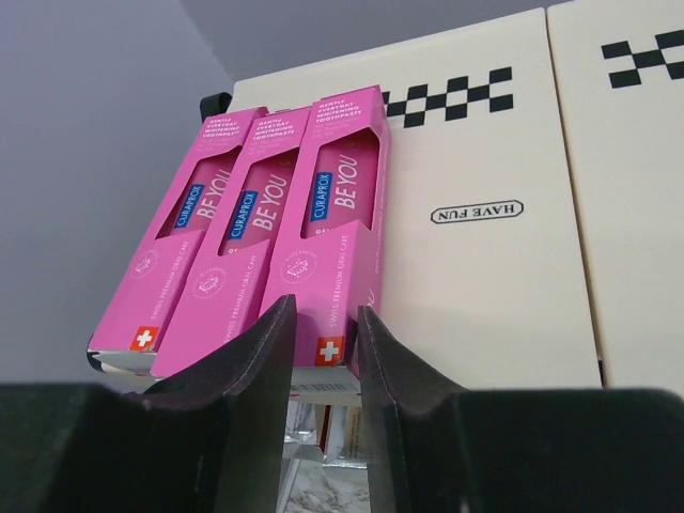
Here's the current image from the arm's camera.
Please identify which of the spot at pixel (347,239) and the spot at pixel (490,57) is nearest the camera.
A) the spot at pixel (347,239)
B) the spot at pixel (490,57)
-> A) the spot at pixel (347,239)
Please identify which of the spot at pixel (231,432) and the spot at pixel (439,84) is nearest the camera.
A) the spot at pixel (439,84)
B) the spot at pixel (231,432)
-> B) the spot at pixel (231,432)
Please identify which of the spot at pixel (338,236) and the spot at pixel (249,98) is nearest the camera.
A) the spot at pixel (338,236)
B) the spot at pixel (249,98)
-> A) the spot at pixel (338,236)
Can you estimate how far the spot at pixel (231,432) is from the spot at pixel (439,84)?
A) 240 millimetres
B) 95 millimetres
C) 60 millimetres
D) 151 millimetres
-> A) 240 millimetres
Is the spot at pixel (213,73) in excess of 1000 millimetres from the lens?
A) No
B) Yes
-> A) No
Distance from the spot at pixel (213,73) to the spot at pixel (249,98)?
A) 178 millimetres
B) 92 millimetres
-> A) 178 millimetres
